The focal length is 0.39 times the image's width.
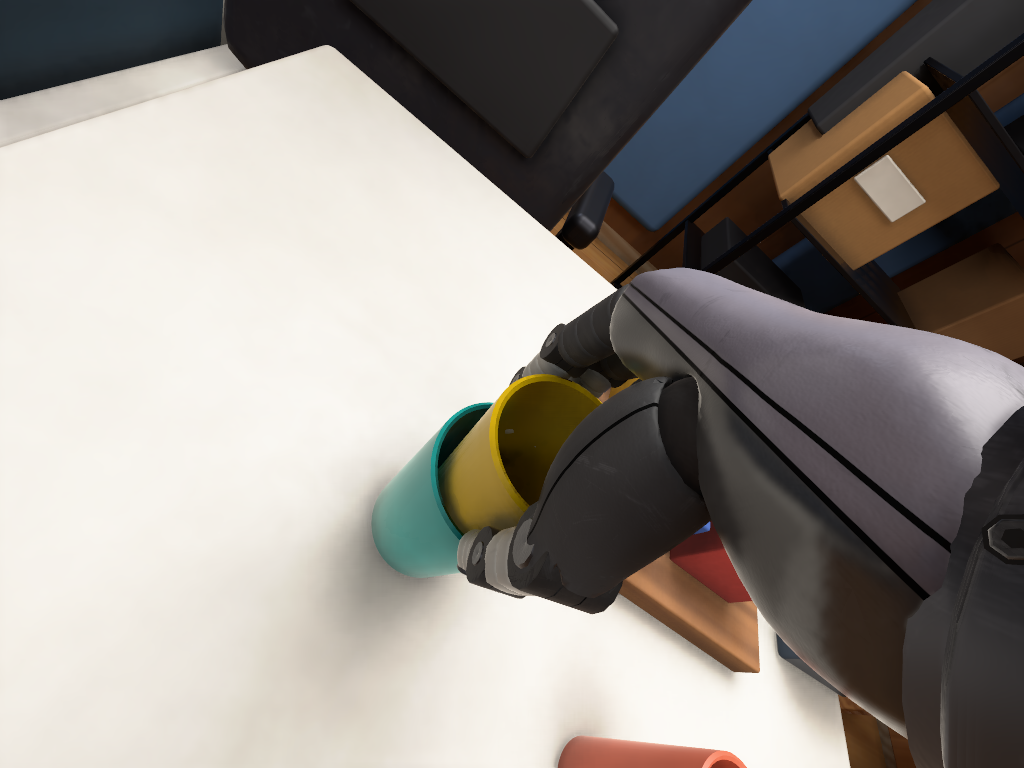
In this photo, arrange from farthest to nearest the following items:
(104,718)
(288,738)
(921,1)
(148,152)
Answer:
(921,1) > (148,152) > (288,738) > (104,718)

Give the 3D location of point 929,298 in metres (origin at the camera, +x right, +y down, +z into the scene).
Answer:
(1.465, -0.300, 1.511)

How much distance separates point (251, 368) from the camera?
0.230 meters

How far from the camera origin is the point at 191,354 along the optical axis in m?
0.217

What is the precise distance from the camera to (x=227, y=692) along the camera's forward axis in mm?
170

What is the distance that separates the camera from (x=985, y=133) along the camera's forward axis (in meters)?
1.036

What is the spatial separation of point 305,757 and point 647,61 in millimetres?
571

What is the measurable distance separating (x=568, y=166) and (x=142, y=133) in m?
0.400

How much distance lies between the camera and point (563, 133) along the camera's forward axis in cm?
48.9

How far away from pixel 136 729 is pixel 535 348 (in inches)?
11.91

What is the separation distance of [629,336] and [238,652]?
20.0cm

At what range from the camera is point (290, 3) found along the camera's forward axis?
1.570ft

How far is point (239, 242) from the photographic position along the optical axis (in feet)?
0.849

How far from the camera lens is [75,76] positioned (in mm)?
605

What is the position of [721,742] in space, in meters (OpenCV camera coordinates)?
(0.141, 0.241, 0.289)

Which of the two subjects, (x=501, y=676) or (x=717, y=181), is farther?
(x=717, y=181)

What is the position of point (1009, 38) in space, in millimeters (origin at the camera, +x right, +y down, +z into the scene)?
(1172, -814, 1014)

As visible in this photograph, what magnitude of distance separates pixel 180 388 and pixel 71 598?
0.091 m

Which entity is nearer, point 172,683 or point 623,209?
point 172,683

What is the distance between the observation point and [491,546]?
122 millimetres

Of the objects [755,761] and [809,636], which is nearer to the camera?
[809,636]

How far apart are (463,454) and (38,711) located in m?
0.164

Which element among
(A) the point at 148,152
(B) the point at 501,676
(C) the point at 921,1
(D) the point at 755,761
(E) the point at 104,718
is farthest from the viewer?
(C) the point at 921,1
